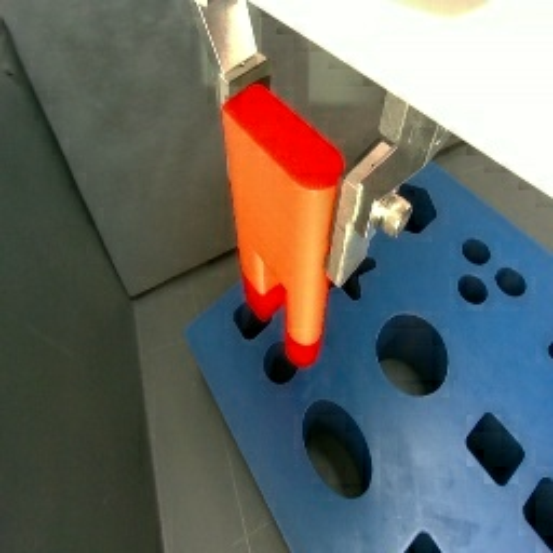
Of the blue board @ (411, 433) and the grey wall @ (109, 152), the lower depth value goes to the blue board.
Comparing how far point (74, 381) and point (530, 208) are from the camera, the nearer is point (74, 381).
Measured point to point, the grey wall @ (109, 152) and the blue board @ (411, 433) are 11.2 inches apart.
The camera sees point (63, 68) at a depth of 10.9 inches.
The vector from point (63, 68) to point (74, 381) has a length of 7.7 inches.
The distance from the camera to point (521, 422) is 7.3 inches.
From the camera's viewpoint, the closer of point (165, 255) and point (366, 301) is point (366, 301).
